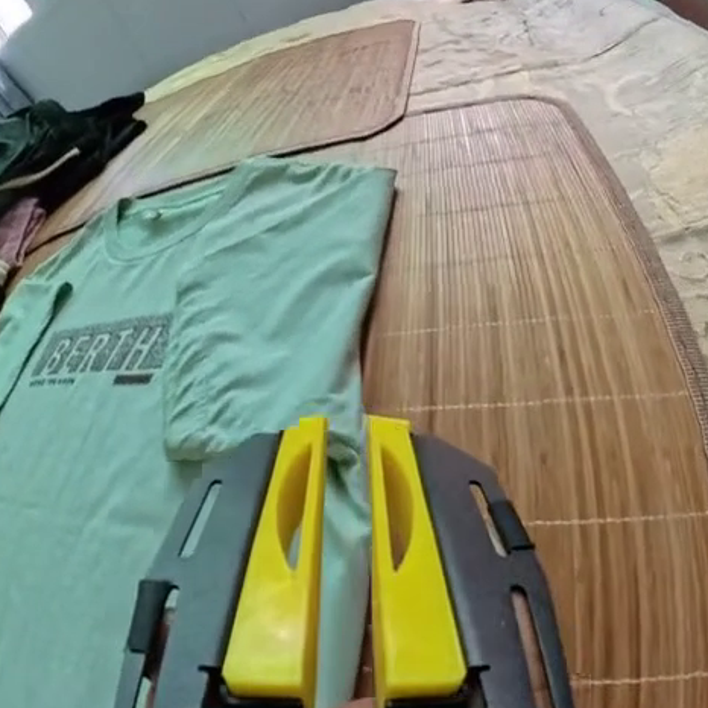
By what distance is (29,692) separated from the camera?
0.591ft

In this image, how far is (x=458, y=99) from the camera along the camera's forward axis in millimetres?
482

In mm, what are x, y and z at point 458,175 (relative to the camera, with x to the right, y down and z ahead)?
(95, -168, 378)

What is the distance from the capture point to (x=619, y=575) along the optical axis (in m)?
0.154

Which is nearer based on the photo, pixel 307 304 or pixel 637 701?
pixel 637 701

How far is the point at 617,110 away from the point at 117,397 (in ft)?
1.845

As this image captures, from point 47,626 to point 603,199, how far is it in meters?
0.540

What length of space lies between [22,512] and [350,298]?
0.344m

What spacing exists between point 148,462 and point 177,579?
0.246 metres

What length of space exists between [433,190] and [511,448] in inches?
10.00

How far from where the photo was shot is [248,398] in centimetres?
28.1

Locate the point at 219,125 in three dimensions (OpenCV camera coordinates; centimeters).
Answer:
(-22.1, -39.7, 66.4)

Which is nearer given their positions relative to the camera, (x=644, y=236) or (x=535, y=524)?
(x=535, y=524)

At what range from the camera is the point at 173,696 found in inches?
1.83

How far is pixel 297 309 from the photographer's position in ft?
1.056

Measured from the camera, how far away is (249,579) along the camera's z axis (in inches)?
2.68

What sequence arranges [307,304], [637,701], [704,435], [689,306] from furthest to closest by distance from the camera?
1. [307,304]
2. [689,306]
3. [704,435]
4. [637,701]

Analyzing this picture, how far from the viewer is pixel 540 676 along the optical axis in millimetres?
52

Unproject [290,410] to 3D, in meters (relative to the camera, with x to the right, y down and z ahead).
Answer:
(-0.039, 0.035, 0.262)

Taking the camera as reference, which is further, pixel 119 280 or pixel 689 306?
pixel 119 280

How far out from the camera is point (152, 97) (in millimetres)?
1090

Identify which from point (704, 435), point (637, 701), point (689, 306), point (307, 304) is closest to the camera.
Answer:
point (637, 701)

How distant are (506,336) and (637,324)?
84 millimetres
